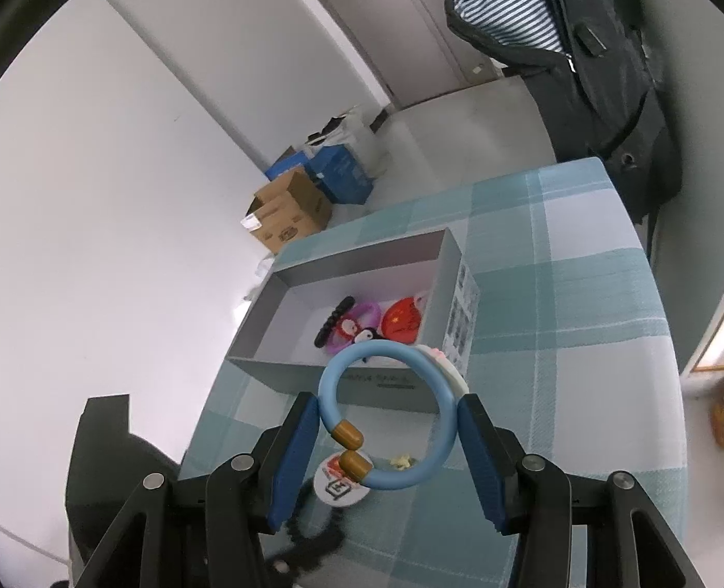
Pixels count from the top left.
farther from viewpoint the point at (601, 308) vs the point at (498, 494) = The point at (601, 308)
nearer item, the point at (467, 65) vs the point at (189, 517) = The point at (189, 517)
measured distance the point at (189, 517) to the point at (467, 65) = 246.4 cm
viewer distance to the point at (562, 191) = 23.2 cm
farther from lens, the point at (186, 421) or the point at (473, 214) = The point at (186, 421)
the point at (562, 191) ↔ the point at (498, 494) distance = 26.4 cm
range the point at (601, 308) to the point at (473, 214) = 15.8 cm
